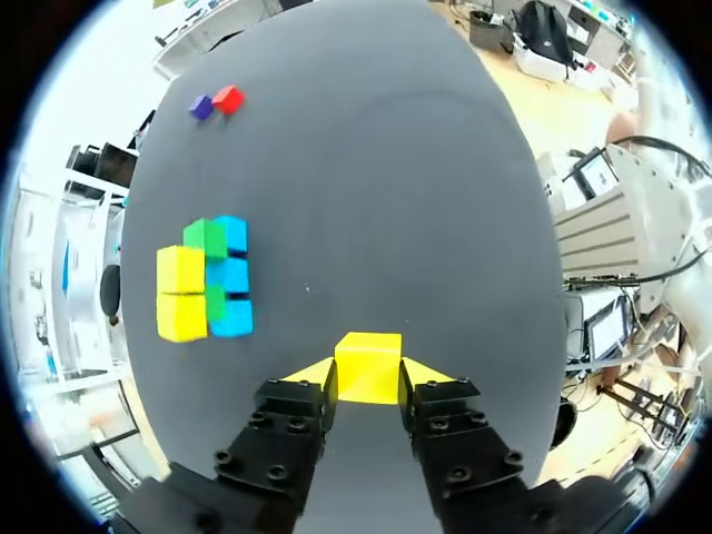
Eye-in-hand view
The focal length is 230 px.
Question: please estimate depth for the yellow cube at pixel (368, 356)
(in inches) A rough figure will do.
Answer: 4 inches

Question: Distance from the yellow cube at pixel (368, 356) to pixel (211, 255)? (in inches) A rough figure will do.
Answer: 6 inches

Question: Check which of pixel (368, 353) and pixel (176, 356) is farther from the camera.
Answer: pixel (176, 356)

